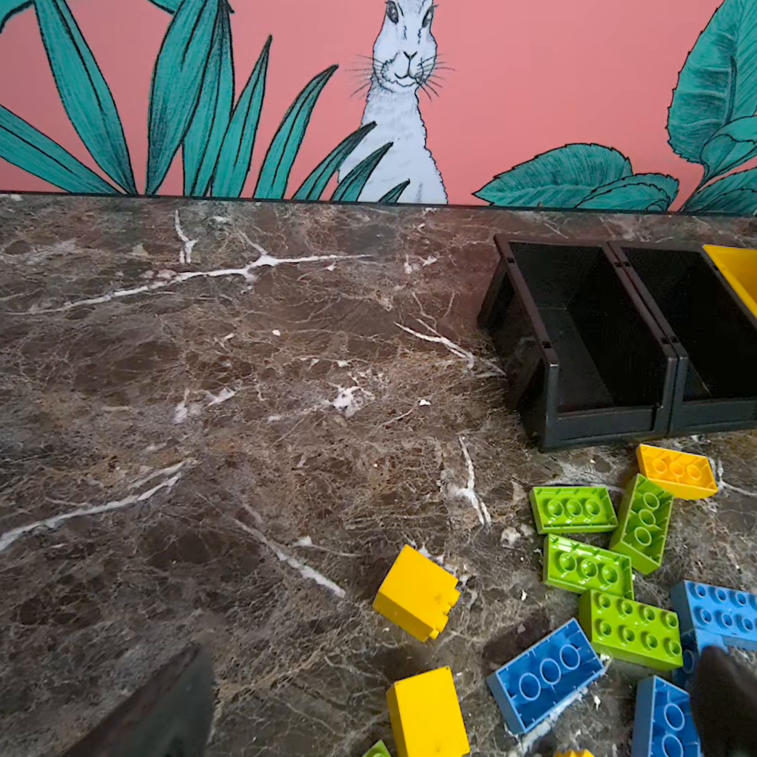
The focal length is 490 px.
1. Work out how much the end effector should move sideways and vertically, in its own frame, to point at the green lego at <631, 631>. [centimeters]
Right by 12.4 cm; down by 18.6 cm.
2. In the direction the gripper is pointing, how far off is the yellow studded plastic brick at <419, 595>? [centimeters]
14.7 cm.
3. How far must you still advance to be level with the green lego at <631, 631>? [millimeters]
158 mm.
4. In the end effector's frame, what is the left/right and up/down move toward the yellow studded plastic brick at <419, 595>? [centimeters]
Left by 1.3 cm; down by 14.1 cm.
